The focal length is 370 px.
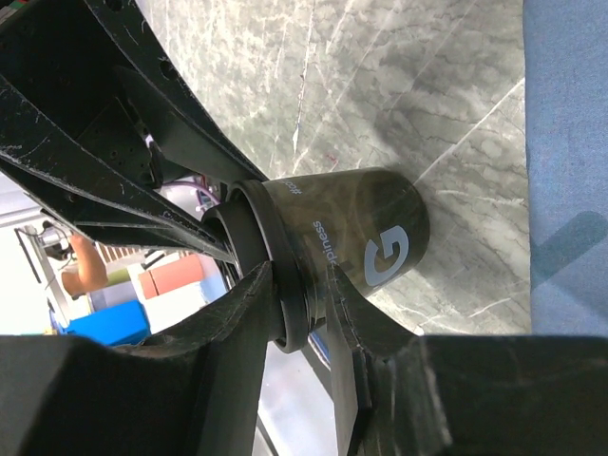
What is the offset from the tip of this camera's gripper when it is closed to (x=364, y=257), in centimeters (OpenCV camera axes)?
(3.0, -0.3, 2.8)

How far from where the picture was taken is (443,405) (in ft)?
0.099

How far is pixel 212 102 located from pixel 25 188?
34.2 centimetres

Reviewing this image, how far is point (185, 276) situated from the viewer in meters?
0.837

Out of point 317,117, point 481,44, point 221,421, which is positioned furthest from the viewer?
point 317,117

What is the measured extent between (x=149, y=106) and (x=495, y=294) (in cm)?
19.4

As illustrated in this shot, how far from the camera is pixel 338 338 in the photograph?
8.4 centimetres

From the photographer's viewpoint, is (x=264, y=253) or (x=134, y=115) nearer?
(x=264, y=253)

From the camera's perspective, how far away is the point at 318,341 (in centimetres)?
39.2

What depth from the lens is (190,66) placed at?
19.61 inches

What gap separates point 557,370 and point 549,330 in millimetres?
143

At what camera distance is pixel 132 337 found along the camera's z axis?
7.741ft

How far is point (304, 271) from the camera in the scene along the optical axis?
15.7 cm

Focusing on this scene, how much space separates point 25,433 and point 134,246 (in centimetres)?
18.5

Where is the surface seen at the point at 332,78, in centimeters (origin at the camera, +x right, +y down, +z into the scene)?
(1.4, -9.7, 24.6)

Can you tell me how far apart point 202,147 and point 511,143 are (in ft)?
0.473

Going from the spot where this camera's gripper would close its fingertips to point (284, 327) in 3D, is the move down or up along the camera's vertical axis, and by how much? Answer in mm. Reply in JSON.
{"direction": "down", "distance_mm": 26}

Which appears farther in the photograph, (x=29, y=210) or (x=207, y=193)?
(x=29, y=210)

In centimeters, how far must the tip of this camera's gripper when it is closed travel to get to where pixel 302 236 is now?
1.9

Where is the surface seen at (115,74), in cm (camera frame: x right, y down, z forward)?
(-9.2, -7.1, 17.3)

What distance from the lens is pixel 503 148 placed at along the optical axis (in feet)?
0.524

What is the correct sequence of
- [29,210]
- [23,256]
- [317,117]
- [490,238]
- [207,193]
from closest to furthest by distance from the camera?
[490,238]
[317,117]
[207,193]
[29,210]
[23,256]

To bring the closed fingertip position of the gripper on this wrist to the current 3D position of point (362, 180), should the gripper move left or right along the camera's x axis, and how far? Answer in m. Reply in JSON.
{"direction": "right", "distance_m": 0.032}

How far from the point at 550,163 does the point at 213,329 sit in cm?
12.5

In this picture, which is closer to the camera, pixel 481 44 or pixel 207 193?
pixel 481 44

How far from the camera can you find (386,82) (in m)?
0.206

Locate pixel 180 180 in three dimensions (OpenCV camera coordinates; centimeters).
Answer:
(-19.2, -6.7, 54.5)
